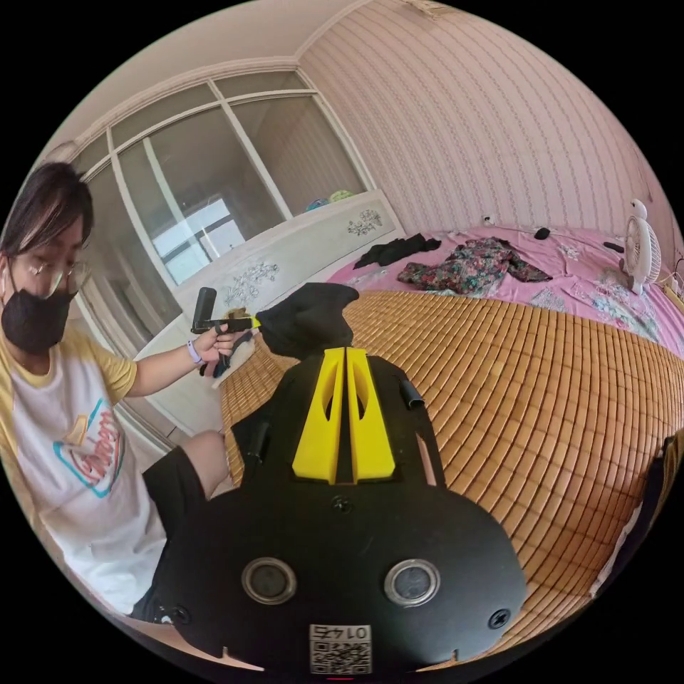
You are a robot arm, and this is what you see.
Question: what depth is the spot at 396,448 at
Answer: Approx. 6.3 centimeters

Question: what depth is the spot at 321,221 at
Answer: Approx. 116.2 centimeters

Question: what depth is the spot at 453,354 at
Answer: Approx. 37.8 centimeters

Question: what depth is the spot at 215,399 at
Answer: Approx. 117.5 centimeters

